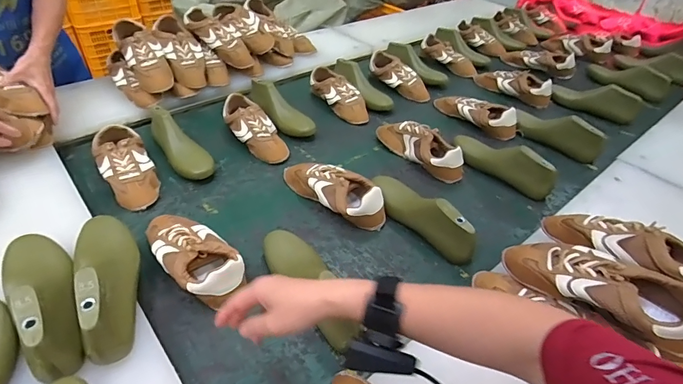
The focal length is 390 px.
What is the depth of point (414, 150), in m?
0.913
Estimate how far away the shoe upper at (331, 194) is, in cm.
81.7
